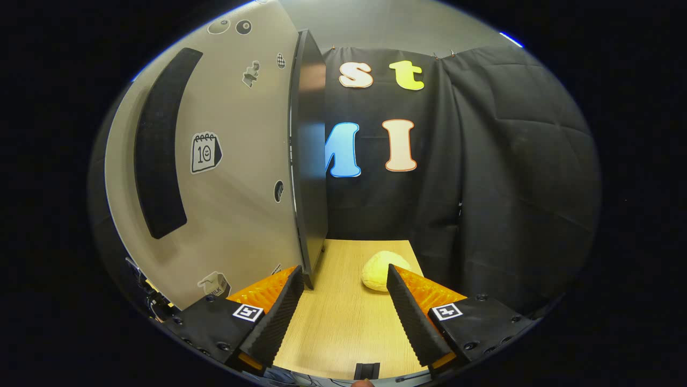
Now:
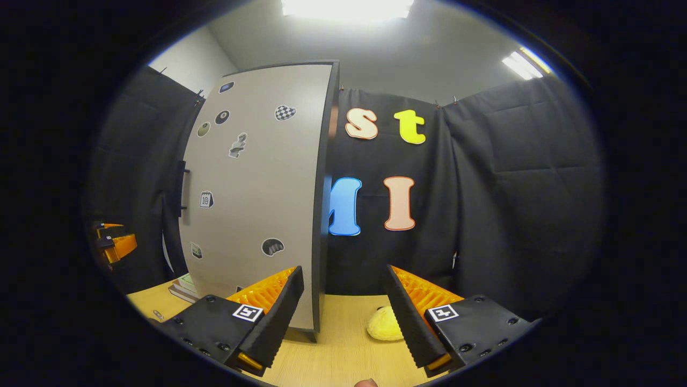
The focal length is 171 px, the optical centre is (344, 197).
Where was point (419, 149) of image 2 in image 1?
[418, 94]
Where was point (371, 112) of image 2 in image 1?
[364, 64]
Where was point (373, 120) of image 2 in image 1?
[368, 71]
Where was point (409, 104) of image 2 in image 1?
[404, 55]
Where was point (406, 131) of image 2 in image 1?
[403, 79]
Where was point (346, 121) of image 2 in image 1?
[340, 73]
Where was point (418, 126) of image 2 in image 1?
[416, 74]
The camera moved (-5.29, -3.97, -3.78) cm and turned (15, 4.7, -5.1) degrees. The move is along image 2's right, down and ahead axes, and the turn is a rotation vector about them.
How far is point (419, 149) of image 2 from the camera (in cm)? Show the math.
Same point in image 1: (418, 94)
Lens distortion: too large to triangulate
Depth ≈ 88.8 cm
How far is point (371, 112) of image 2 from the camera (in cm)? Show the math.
Same point in image 1: (364, 64)
Lens distortion: too large to triangulate
Depth ≈ 91.0 cm
